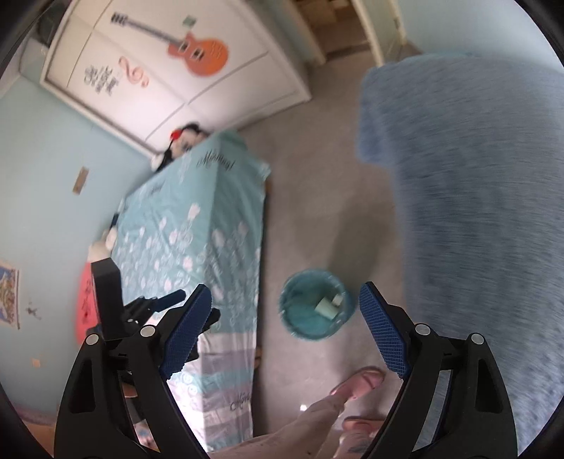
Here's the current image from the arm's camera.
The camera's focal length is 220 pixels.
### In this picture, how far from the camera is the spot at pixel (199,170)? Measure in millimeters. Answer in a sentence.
Looking through the camera, the spot at pixel (199,170) is about 921 millimeters away.

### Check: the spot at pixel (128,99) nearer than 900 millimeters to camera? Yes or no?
no

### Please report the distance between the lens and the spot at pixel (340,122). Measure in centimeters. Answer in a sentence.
Along the camera's viewing axis, the spot at pixel (340,122) is 121.5 centimeters out.

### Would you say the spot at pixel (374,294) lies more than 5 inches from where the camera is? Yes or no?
no

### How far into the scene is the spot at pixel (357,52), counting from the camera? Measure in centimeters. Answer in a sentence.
The camera is separated from the spot at pixel (357,52) by 139.9 centimeters.

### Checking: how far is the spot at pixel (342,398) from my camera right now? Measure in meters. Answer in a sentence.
Measured from the camera, the spot at pixel (342,398) is 0.616 meters away.

